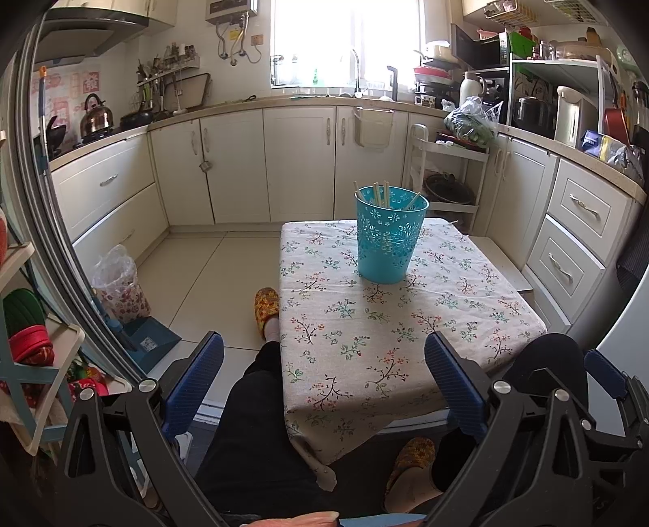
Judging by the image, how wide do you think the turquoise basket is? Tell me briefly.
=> About 11.3 centimetres across.
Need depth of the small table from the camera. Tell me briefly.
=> 39.2 centimetres, roughly.
